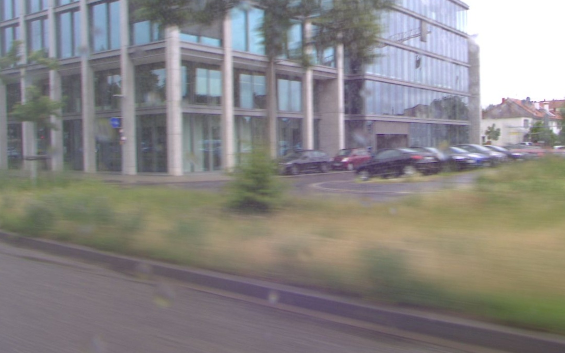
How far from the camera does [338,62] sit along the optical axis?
40693mm

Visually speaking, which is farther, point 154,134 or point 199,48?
point 154,134

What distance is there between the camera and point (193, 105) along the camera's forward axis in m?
32.9

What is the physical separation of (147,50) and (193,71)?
3.06 m

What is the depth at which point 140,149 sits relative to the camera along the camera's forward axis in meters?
34.6

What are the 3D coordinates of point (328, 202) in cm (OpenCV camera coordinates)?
(103, 55, 1126)

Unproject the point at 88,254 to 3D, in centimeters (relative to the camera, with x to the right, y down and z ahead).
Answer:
(-277, 107, 783)

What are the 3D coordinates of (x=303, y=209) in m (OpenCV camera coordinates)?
(0.46, 0.67, 10.96)

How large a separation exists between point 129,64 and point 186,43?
4242 millimetres

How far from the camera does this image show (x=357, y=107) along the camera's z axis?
49070 mm

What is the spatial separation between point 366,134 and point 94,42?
22.3m

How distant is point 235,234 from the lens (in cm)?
782

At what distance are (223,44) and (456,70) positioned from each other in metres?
35.2

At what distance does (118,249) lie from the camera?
7.52 m

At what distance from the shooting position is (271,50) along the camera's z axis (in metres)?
11.0

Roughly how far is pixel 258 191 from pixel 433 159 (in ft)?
44.1

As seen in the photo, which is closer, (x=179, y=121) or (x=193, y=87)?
(x=179, y=121)

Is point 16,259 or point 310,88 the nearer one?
point 16,259

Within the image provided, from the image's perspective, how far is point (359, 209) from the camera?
10.9 m

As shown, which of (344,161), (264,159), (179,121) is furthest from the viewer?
(344,161)

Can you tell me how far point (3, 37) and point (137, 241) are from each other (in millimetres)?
40592

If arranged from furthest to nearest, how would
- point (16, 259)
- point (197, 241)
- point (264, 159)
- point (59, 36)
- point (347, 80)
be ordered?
1. point (347, 80)
2. point (59, 36)
3. point (264, 159)
4. point (16, 259)
5. point (197, 241)

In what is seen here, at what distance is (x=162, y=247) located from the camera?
713 cm
